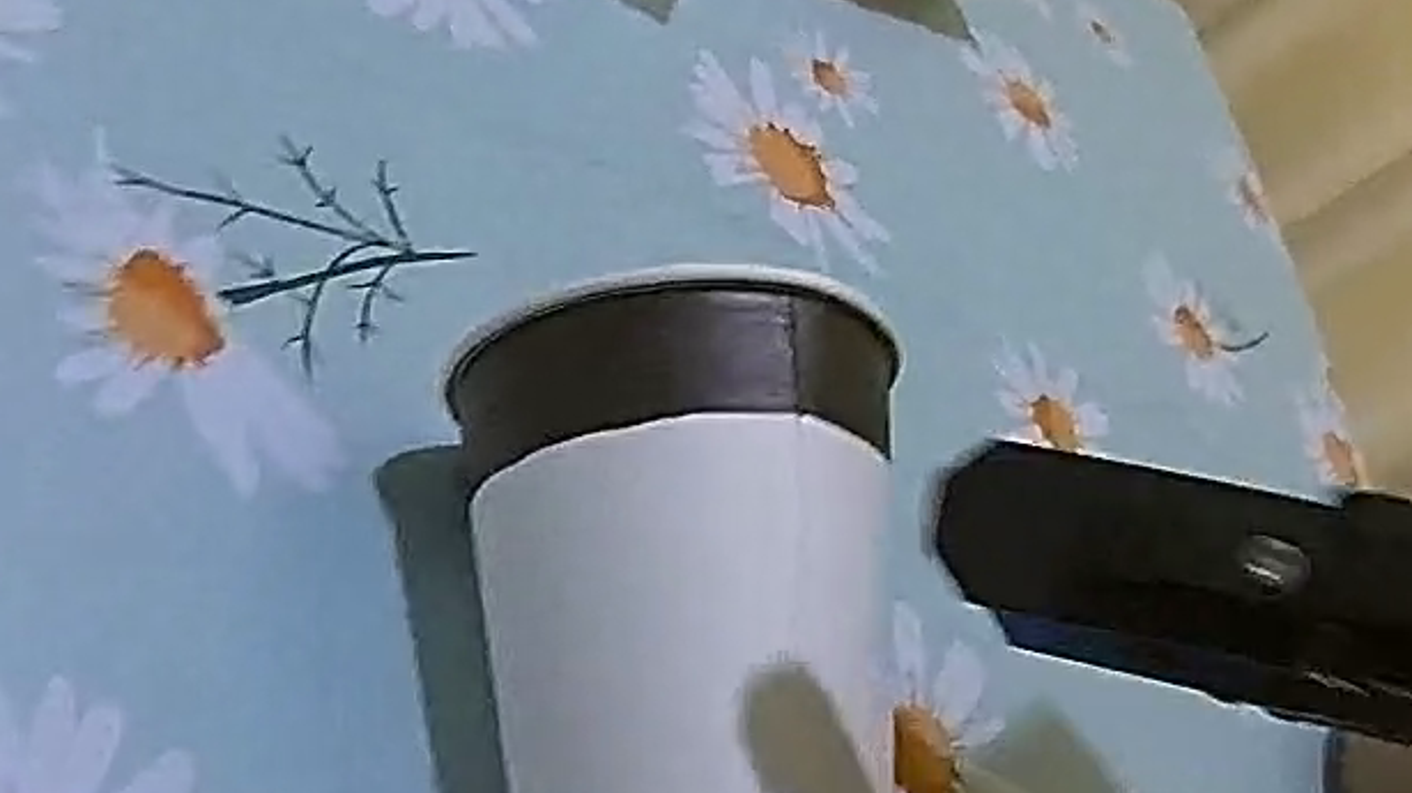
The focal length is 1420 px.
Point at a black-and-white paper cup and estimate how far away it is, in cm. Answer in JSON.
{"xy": [674, 444], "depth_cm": 19.3}
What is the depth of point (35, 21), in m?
0.236
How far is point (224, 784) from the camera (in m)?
0.203
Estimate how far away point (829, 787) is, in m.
0.190
